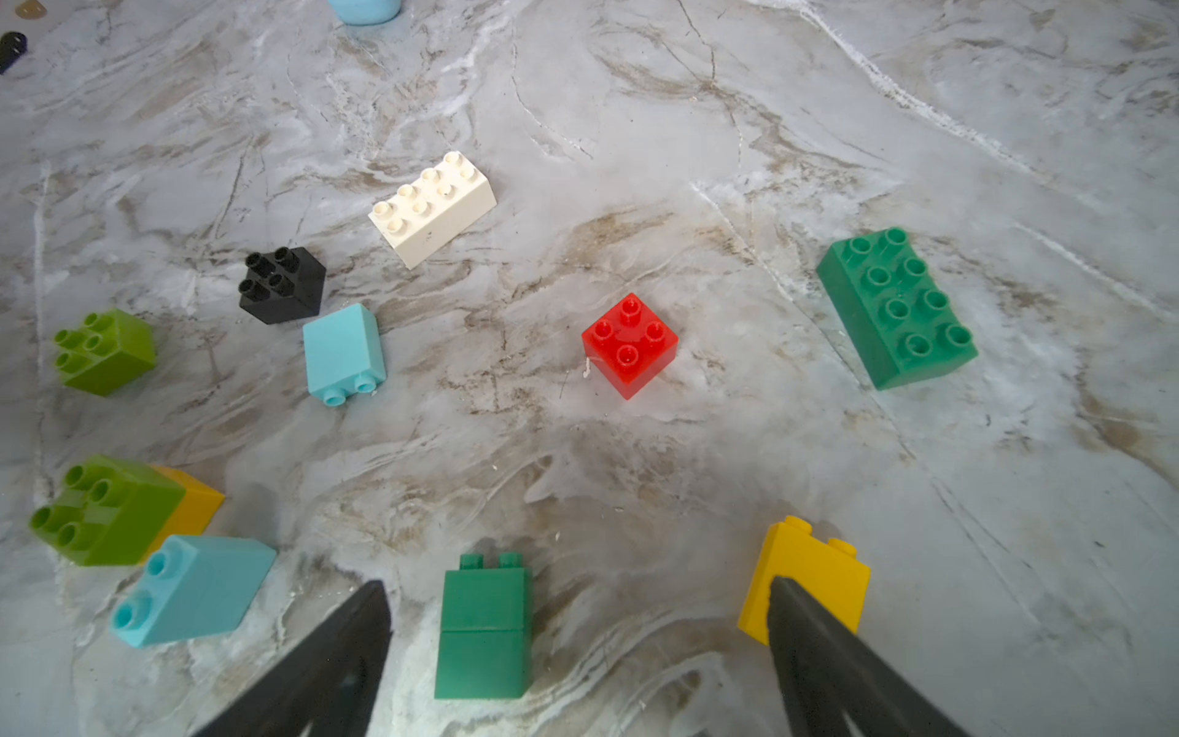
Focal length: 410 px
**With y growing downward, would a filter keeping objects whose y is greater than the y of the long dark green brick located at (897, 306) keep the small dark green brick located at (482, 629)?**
yes

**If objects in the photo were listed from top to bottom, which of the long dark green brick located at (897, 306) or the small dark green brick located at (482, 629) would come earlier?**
the long dark green brick

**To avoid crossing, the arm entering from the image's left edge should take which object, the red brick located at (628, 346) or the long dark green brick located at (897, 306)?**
the red brick

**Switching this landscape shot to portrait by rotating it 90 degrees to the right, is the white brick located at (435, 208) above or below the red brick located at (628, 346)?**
above

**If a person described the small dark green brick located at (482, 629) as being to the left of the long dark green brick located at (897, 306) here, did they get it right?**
yes

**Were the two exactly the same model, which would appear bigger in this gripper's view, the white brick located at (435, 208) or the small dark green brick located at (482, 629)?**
the small dark green brick

